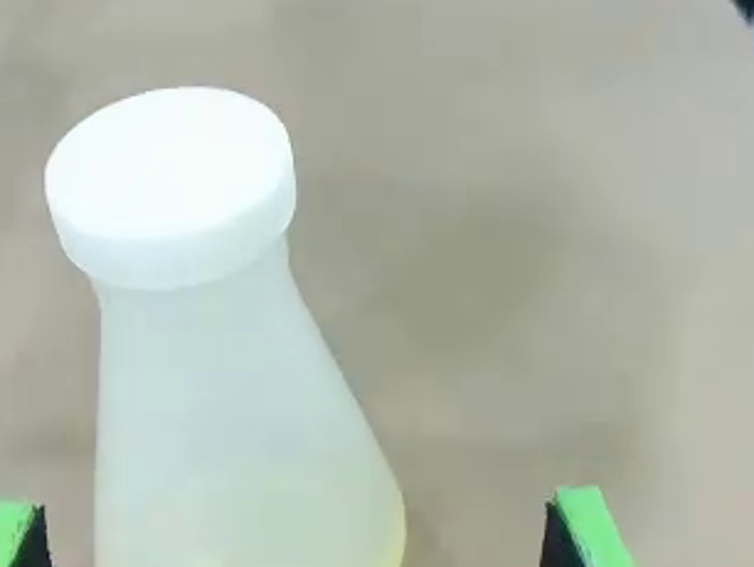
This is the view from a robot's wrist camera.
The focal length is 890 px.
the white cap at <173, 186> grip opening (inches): 1.9
